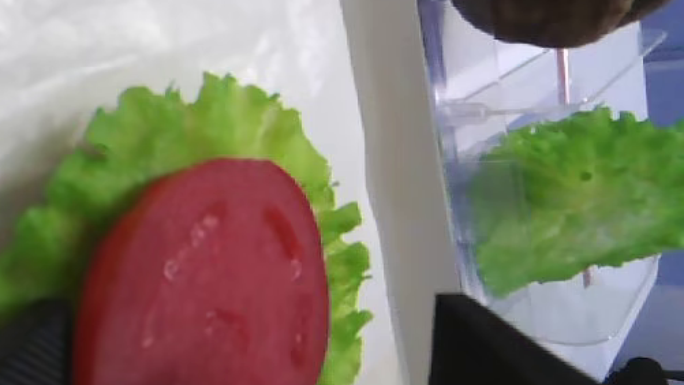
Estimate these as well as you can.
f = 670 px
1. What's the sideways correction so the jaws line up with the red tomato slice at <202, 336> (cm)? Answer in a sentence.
The TCP must translate sideways to align with the red tomato slice at <202, 336>, by 1.1cm to the left.
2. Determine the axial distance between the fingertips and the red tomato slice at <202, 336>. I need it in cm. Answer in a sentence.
The forward distance from the fingertips along the gripper's axis to the red tomato slice at <202, 336> is 2.1cm.
